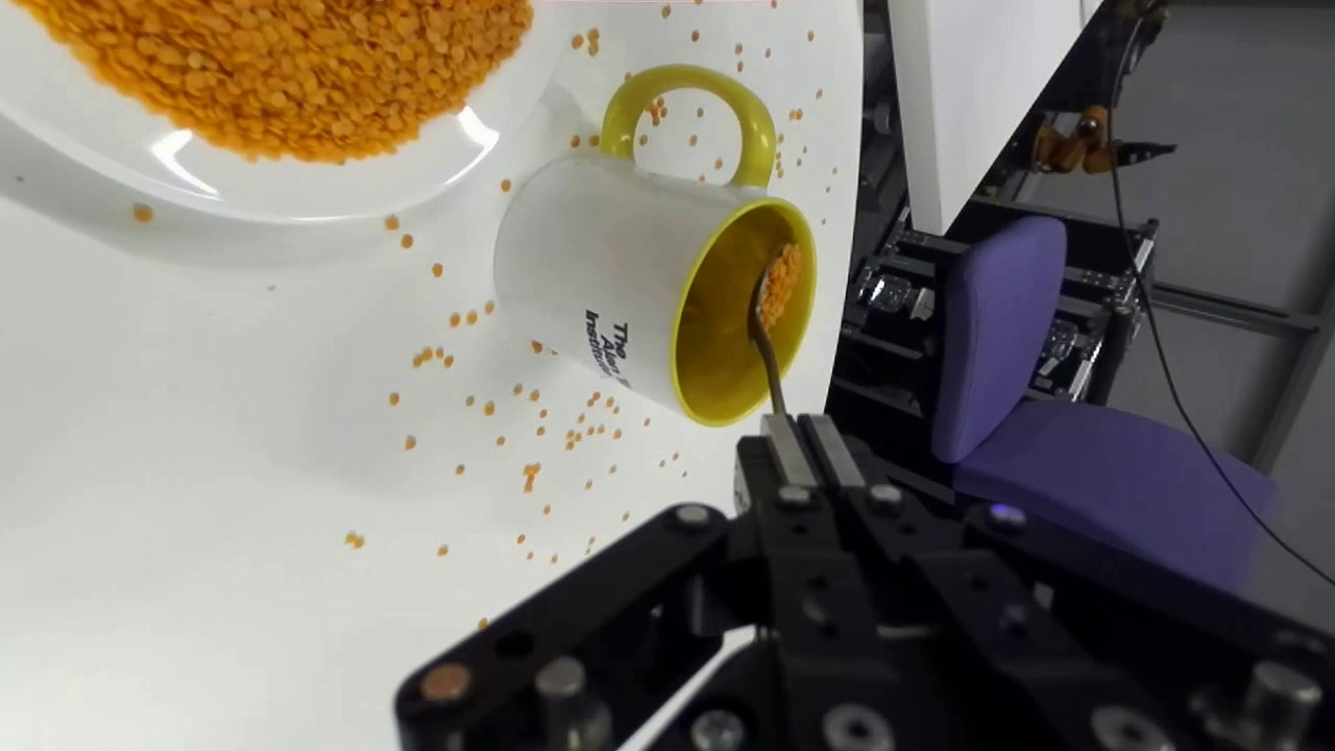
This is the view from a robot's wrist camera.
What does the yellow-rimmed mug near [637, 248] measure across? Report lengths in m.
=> I'd estimate 0.114 m.
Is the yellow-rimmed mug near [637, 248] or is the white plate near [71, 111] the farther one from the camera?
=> The yellow-rimmed mug lies farther out.
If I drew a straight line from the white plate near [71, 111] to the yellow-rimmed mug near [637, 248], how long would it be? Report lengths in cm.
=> Around 14.4 cm.
